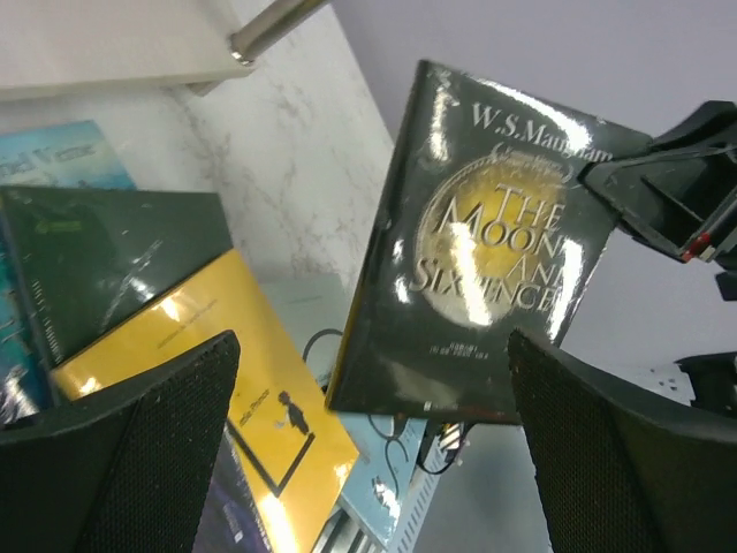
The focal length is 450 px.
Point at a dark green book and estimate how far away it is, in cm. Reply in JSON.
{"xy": [96, 254], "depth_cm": 26.8}
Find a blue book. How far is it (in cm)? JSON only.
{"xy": [311, 305], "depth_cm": 45.7}
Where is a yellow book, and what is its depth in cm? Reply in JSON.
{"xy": [297, 454], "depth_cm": 34.5}
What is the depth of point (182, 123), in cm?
40.7
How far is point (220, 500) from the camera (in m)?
0.26
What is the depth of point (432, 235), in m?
0.26
